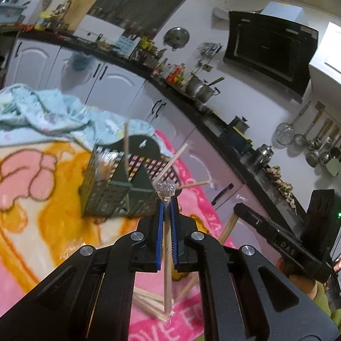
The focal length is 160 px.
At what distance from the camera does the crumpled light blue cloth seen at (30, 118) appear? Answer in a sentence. The distance between the lens and the crumpled light blue cloth seen at (30, 118) is 28.6 centimeters.
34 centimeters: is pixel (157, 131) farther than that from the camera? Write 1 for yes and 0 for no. 1
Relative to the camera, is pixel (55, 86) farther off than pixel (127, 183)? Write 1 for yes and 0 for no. 1
